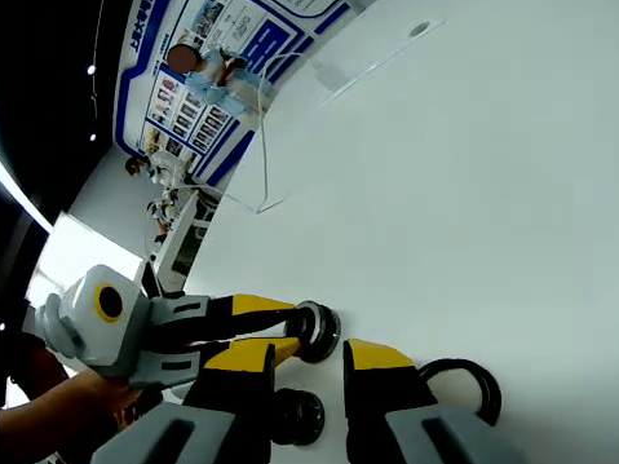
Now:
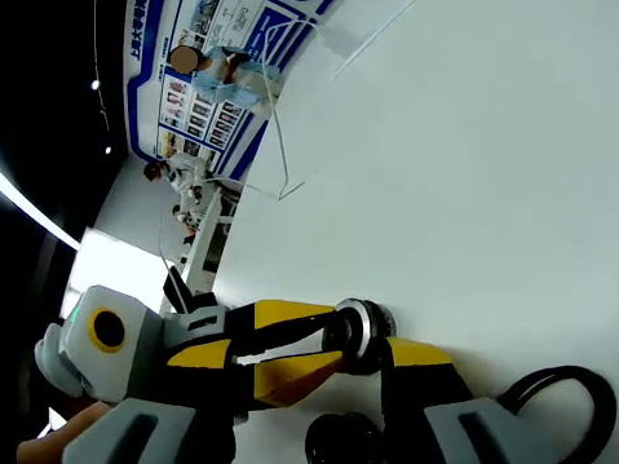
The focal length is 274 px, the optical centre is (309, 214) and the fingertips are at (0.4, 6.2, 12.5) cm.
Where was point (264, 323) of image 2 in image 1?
[239, 312]
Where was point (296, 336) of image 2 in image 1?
[264, 325]
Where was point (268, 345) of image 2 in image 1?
[240, 331]
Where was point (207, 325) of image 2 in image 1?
[190, 309]
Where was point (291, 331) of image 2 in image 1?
[260, 320]
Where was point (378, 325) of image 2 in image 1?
[326, 322]
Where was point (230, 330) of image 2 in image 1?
[211, 314]
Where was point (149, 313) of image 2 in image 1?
[141, 294]
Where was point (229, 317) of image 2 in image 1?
[211, 304]
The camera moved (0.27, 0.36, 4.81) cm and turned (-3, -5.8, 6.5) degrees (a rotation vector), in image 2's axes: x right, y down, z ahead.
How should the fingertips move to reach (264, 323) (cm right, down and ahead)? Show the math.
Match in image 1: (239, 312)
Lens distortion: small
With the camera's turn undone = (239, 312) rotated by (3, 5.8, -6.5) degrees = (279, 300)
Parallax in y = 300 − 323 = -23 px
Pixels from centre = 300 − 214 = 86 px
Depth = (focal length × move down − pixels from centre × move ahead) ÷ parallax = (274 × 0.36 − 86 × 4.81) ÷ (-23) = (98.64 − 413.66) ÷ (-23) = -315.02 ÷ (-23) = 13.7 cm
Right of the camera ≈ -2.4 cm
Down from the camera ≈ 5.9 cm
From the fingertips = (right, down, depth) − fingertips = (-2.4, 5.9, 13.7) − (0.4, 6.2, 12.5) = (-2.8, -0.3, 1.2) cm
Would the fingertips close on that exact spot? maybe
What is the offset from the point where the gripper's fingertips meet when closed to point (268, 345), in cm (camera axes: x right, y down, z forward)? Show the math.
Match in image 1: (240, 331)
Lens distortion: large, but it has little effect on this depth
With the camera's turn undone = (240, 331) rotated by (3, 5.8, -6.5) degrees = (282, 318)
Parallax in y = 318 − 345 = -27 px
Pixels from centre = 318 − 214 = 104 px
Depth = (focal length × move down − pixels from centre × move ahead) ÷ parallax = (274 × 0.36 − 104 × 4.81) ÷ (-27) = (98.64 − 500.24) ÷ (-27) = -401.6 ÷ (-27) = 14.9 cm
Right of the camera ≈ -2.4 cm
Down from the camera ≈ 7.9 cm
From the fingertips = (right, down, depth) − fingertips = (-2.4, 7.9, 14.9) − (0.4, 6.2, 12.5) = (-2.8, 1.7, 2.4) cm
Would the fingertips close on that exact spot? no
